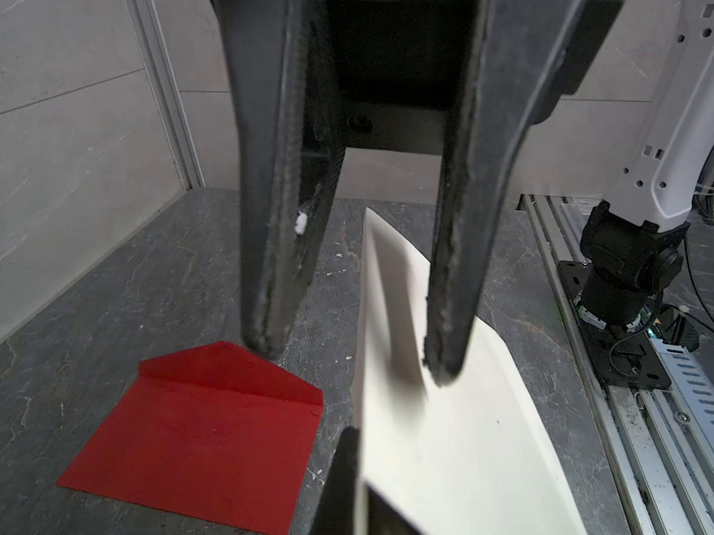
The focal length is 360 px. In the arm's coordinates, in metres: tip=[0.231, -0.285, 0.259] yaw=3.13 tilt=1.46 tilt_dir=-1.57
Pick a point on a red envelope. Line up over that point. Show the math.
Red envelope: at (199, 446)
Where the gripper would land: (362, 453)
Error right in the image ~ -0.176 m
Error up in the image ~ 0.142 m
Image right, in the arm's axes = (cos(yaw), sin(yaw)) = (cos(3.13), sin(3.13)) = (-1.000, 0.012)
Image up, in the arm's axes = (-sin(yaw), cos(yaw)) = (-0.012, -1.000)
Move = error right * image right + error up * image up = -0.176 * (-1.000, 0.012) + 0.142 * (-0.012, -1.000) = (0.174, -0.144) m
New position = tip + move = (0.231, -0.285) + (0.174, -0.144) = (0.405, -0.429) m
Distance to move = sqrt(0.174**2 + (-0.144)**2) = 0.226 m
Lined up before moving (within 0.02 m)? 0.226 >= 0.02, so no
